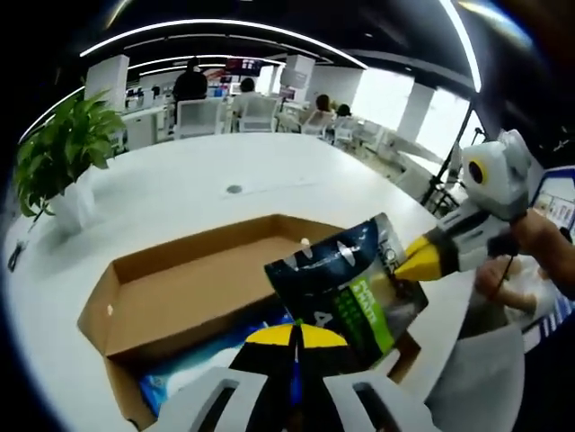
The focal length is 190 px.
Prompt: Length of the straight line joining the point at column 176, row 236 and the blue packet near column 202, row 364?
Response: 25.1 cm

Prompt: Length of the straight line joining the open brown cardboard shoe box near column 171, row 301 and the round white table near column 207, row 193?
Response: 32.4 cm

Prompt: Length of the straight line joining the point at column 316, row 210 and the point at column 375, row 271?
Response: 32.0 cm

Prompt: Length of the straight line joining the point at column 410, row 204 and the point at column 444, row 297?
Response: 43.7 cm

